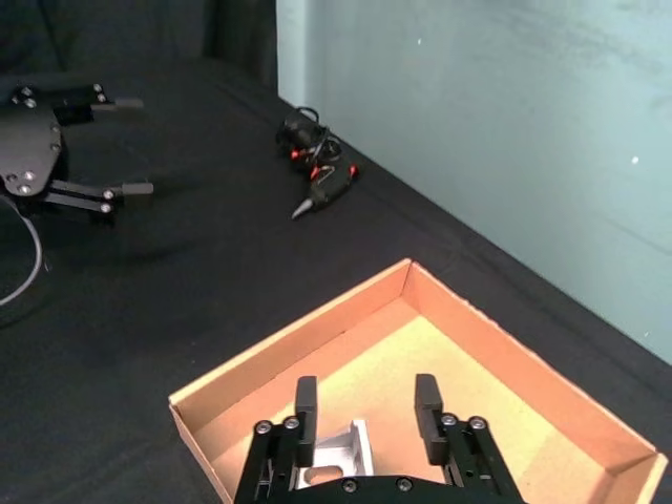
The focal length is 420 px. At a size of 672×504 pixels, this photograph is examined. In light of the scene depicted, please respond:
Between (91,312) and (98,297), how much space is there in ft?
0.047

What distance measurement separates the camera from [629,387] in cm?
31.5

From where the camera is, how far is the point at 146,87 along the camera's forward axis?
0.595 m

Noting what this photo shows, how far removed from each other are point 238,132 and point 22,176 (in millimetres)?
318

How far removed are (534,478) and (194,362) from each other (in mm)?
231

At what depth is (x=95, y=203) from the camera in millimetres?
252

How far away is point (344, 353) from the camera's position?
11.92 inches

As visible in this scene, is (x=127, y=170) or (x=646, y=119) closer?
(x=127, y=170)

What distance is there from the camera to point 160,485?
0.226 m

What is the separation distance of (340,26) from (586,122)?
54.0 cm

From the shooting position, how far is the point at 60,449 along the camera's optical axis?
23.3cm

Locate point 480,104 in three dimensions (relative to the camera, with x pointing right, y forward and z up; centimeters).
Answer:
(23.9, 67.8, 24.4)

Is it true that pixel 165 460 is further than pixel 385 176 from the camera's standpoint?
No

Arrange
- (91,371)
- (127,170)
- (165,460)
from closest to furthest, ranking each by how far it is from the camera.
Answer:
(165,460), (91,371), (127,170)

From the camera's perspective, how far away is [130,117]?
300 mm

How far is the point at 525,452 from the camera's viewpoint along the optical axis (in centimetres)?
26.5

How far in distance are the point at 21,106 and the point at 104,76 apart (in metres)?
0.419

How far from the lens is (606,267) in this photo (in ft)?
2.002

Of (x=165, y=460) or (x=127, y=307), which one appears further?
(x=127, y=307)

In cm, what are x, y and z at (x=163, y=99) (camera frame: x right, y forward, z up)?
(-24.1, 57.7, 21.6)

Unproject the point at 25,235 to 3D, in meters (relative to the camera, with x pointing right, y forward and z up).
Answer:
(-0.264, 0.350, 0.015)

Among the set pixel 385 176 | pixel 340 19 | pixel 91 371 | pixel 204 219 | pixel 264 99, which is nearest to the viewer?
pixel 91 371

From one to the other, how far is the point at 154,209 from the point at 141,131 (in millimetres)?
163
